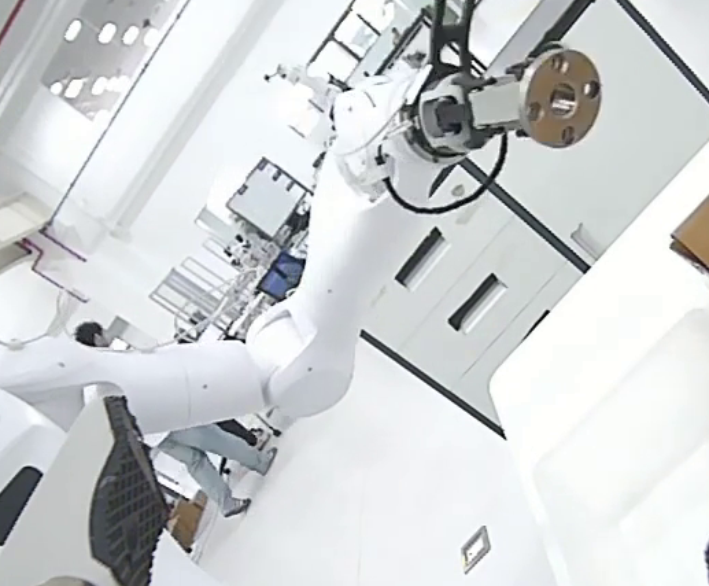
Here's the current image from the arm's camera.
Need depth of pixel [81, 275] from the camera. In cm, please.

Its depth is about 648.7 cm.

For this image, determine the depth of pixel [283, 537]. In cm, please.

Estimated at 369.5 cm.

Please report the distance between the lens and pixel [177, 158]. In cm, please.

I'd estimate 629.4 cm.

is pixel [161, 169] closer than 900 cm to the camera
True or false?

true

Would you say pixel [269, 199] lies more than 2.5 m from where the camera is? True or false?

true

